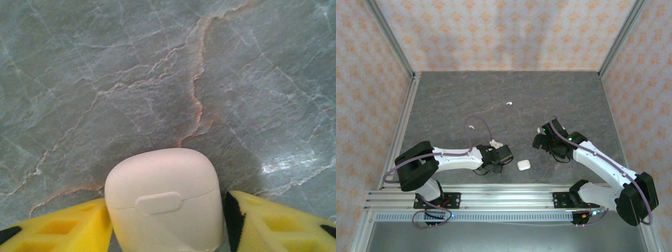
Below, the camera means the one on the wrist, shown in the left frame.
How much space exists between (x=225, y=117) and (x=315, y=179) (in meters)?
0.048

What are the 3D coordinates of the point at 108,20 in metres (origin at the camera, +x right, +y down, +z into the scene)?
(-0.025, -0.045, 0.088)

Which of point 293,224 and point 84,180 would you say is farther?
point 84,180

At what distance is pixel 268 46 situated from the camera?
8.4 cm

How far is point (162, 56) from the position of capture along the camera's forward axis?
0.088 m

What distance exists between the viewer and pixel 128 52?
0.089m

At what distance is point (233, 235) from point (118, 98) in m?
0.074

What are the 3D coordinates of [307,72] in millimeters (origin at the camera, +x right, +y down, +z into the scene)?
(59, -22, 85)

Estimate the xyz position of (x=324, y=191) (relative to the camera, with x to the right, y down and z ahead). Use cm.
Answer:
(7.0, 2.9, 9.0)

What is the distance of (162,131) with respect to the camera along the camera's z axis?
0.092 meters

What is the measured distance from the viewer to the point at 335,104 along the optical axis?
0.085 meters

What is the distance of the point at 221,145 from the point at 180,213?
0.034 metres

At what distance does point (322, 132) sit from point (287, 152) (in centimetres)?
1.6

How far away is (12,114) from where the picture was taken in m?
0.096

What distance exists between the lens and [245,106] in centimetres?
8.8

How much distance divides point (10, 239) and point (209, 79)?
8.9 cm

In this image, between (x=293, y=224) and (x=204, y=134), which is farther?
(x=204, y=134)

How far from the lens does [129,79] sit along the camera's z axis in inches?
3.55

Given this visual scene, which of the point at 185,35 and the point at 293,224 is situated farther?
the point at 185,35

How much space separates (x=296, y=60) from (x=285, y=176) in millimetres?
50

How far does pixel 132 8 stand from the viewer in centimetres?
8.6
